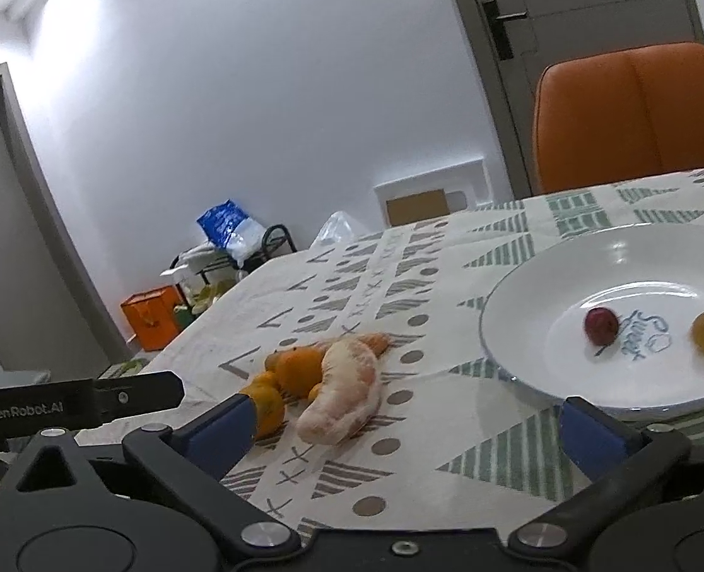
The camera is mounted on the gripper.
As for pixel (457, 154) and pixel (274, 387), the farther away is pixel (457, 154).
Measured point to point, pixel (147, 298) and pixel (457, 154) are 1.80 m apart.
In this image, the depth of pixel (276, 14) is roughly 1.66 m.
